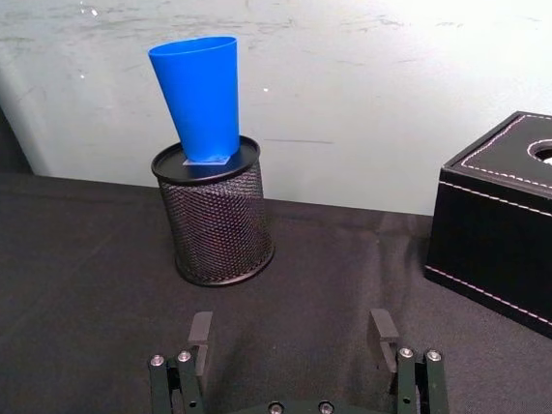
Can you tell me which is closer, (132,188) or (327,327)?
(327,327)

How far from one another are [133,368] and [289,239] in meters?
0.165

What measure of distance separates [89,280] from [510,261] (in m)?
0.324

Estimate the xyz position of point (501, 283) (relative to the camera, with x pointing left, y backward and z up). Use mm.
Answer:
(-145, -250, -50)

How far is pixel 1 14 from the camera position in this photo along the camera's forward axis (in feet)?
2.451

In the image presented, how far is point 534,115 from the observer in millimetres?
302

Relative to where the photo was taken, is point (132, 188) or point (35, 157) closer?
point (132, 188)

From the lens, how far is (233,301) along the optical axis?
294 mm

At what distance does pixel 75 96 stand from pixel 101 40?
0.162 meters

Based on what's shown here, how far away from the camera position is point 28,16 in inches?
28.58

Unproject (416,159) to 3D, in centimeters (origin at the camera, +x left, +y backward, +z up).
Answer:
(-22.1, -60.5, 7.6)

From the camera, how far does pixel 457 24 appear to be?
1.599ft

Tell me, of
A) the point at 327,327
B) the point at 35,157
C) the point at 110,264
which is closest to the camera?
the point at 327,327

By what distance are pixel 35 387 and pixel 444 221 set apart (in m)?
0.294

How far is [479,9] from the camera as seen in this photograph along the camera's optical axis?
471mm

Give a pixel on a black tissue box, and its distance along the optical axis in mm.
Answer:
(508, 221), 228 mm

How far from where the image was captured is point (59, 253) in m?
0.367

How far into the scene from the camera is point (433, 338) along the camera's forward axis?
24.9 cm

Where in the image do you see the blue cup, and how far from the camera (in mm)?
(201, 97), 255 mm
